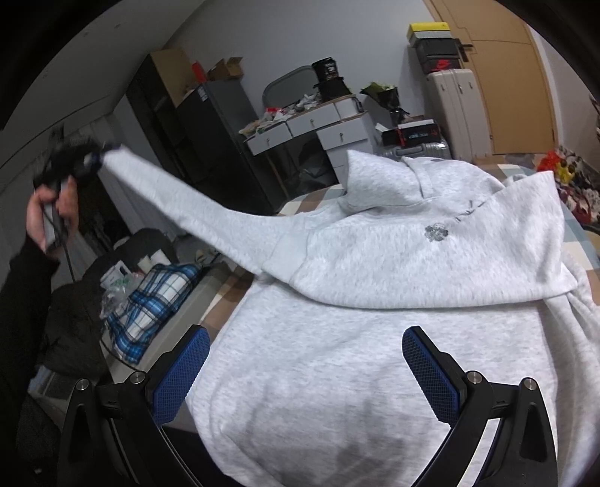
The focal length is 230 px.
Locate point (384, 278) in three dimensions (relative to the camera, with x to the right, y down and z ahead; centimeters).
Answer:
(10.5, 3.1, 30.3)

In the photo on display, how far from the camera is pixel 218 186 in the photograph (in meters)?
2.082

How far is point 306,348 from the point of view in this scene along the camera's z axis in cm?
28.6

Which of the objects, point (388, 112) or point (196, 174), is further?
point (196, 174)

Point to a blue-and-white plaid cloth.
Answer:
(150, 300)

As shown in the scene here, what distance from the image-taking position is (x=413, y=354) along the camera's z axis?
0.093 m

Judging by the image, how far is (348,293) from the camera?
12.38 inches

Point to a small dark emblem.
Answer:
(436, 232)

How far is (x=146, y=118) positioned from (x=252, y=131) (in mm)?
1547

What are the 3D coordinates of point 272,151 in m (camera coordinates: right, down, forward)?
(-0.298, -0.904, 1.841)

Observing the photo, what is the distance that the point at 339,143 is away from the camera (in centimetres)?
141.6

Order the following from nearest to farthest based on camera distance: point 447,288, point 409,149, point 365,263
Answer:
1. point 447,288
2. point 365,263
3. point 409,149

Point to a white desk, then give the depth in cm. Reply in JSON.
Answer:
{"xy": [311, 124], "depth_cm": 139.8}

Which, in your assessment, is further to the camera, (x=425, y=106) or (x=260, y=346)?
(x=425, y=106)

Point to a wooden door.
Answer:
[518,86]

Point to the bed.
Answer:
(578, 244)

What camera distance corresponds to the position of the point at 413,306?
0.861 feet

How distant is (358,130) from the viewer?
1.309m

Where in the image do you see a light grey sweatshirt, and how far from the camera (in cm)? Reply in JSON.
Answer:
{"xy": [375, 318], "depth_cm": 28.0}

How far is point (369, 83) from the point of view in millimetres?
1384

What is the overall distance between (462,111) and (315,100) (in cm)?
99.2

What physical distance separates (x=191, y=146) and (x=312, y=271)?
2283 millimetres

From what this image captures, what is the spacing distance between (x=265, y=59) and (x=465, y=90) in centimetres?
163.5
